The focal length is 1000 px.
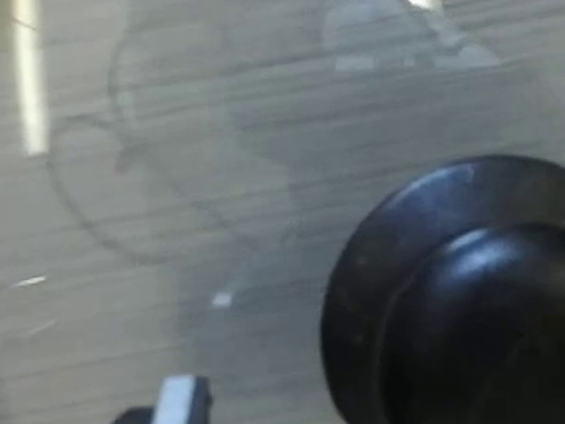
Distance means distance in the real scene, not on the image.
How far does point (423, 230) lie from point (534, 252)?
19mm

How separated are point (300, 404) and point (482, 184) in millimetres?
71

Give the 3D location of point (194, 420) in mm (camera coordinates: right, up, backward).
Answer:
(-12, -30, -139)

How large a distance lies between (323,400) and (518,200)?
71 millimetres

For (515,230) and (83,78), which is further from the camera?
(83,78)

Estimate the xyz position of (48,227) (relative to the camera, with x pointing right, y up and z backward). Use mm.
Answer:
(-47, -3, -201)

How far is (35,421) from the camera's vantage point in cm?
20.8

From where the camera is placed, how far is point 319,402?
0.207 meters

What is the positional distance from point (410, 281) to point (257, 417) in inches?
2.76

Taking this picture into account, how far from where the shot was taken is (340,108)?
19.7cm

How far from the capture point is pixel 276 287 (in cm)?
20.3

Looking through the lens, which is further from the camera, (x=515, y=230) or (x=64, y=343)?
(x=64, y=343)

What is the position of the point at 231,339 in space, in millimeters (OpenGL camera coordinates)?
(-11, -26, -205)

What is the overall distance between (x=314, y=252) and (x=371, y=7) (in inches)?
1.92

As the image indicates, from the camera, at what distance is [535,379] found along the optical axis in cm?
14.7

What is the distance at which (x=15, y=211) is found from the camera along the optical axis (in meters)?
0.200

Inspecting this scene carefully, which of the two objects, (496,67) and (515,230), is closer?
(515,230)

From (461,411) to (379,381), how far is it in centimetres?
1.3

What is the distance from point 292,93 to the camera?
19.7 centimetres

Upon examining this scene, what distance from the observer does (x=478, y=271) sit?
0.146 meters

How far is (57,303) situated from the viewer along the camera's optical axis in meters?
0.204
